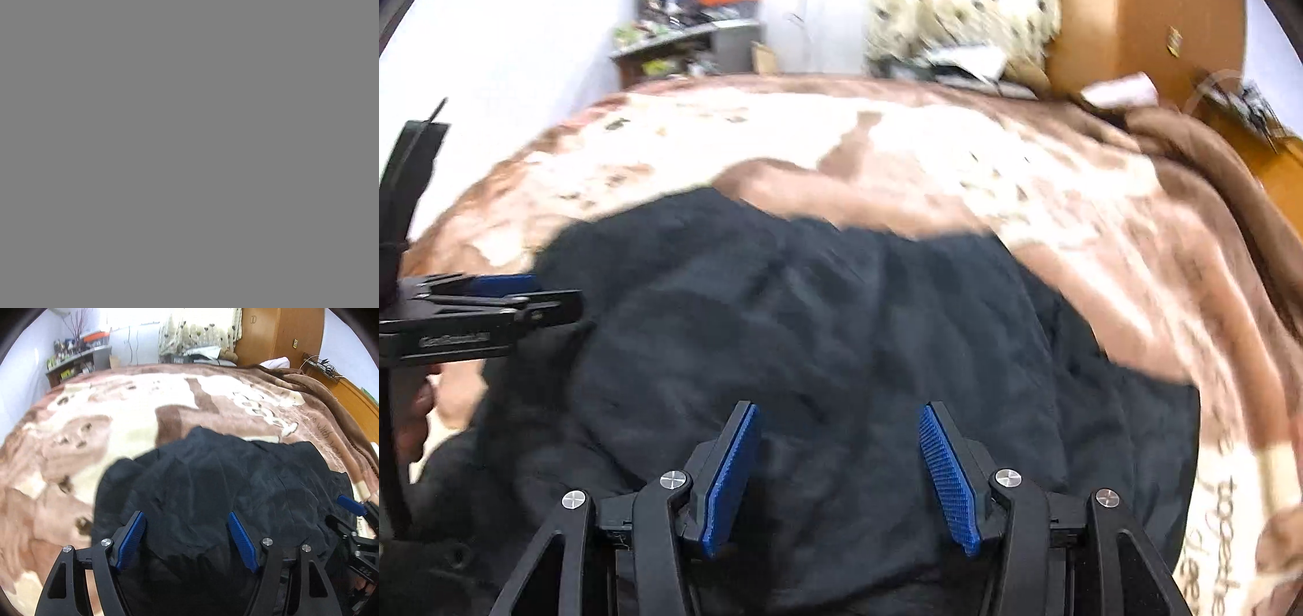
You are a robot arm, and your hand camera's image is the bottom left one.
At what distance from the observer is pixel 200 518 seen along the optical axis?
5.20 inches

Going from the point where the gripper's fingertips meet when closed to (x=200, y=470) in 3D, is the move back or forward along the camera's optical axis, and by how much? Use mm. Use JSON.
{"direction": "forward", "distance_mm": 33}

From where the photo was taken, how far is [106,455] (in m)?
0.26

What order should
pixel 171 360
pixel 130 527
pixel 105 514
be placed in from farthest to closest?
1. pixel 171 360
2. pixel 105 514
3. pixel 130 527

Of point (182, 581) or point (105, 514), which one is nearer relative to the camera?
point (182, 581)

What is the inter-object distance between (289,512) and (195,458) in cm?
13.0

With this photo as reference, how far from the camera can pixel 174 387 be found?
49.6cm

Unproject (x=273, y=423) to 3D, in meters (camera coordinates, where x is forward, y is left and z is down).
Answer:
(0.376, -0.265, -0.155)

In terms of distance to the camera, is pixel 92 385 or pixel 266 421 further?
pixel 92 385

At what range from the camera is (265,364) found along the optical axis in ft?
2.43

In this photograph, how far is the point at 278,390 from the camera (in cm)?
60.1

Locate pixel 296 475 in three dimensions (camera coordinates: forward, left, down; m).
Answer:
(0.167, -0.157, 0.003)

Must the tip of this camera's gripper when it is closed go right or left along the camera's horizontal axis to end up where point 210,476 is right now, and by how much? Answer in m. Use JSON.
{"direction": "right", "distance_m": 0.025}

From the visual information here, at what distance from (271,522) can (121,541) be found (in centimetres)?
13.7

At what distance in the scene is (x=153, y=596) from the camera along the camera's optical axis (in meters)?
0.09

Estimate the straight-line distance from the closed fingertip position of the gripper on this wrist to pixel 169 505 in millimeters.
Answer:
20

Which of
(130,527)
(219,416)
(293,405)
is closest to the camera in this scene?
(130,527)

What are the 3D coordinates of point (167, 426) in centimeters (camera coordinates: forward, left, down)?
(31.5, 4.6, -10.6)

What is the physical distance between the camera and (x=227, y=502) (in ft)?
0.47

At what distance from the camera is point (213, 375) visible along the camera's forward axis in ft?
2.10

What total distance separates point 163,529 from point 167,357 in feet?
5.59

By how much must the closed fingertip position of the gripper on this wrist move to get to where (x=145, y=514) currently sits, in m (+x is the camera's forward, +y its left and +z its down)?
(0.002, 0.041, 0.004)

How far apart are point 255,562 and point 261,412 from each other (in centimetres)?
48.3

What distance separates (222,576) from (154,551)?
61 mm

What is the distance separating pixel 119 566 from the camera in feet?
0.19

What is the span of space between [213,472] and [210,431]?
0.08 m

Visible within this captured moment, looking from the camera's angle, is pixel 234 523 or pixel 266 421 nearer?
pixel 234 523
